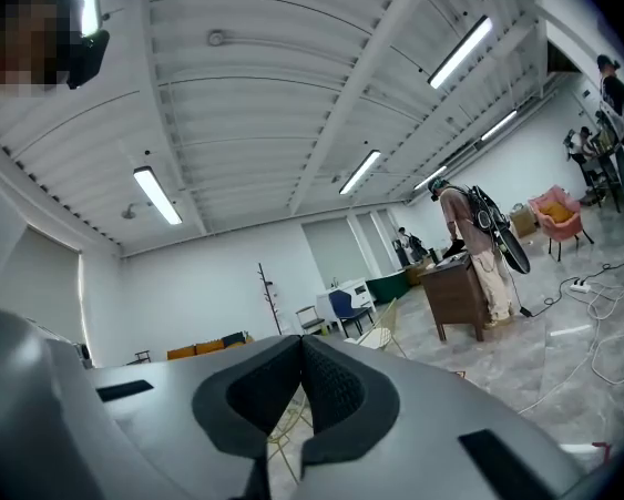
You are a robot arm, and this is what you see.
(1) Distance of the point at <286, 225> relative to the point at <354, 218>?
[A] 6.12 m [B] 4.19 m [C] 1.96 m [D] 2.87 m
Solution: C
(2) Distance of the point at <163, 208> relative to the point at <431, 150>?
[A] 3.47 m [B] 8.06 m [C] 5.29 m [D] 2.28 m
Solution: C
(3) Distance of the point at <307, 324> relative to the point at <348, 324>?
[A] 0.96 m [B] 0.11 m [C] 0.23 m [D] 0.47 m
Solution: A
